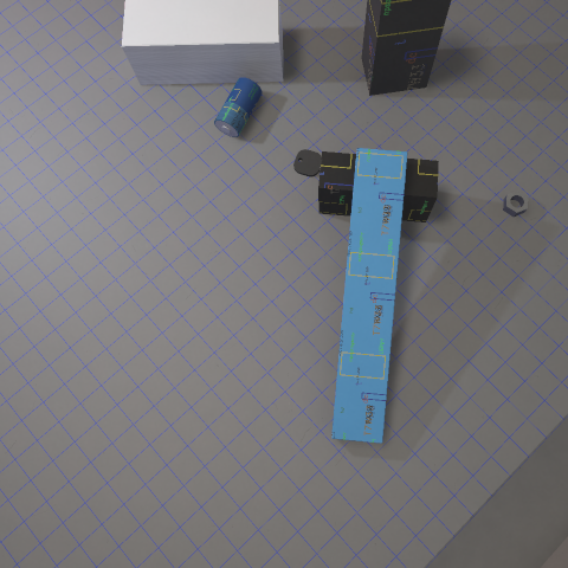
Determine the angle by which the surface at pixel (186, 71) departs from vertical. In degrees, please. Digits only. 0
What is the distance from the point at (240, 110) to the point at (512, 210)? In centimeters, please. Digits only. 26.4
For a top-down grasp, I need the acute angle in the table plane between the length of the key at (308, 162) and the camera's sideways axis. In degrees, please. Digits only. 19
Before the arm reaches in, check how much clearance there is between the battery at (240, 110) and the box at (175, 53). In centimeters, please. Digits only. 0.8
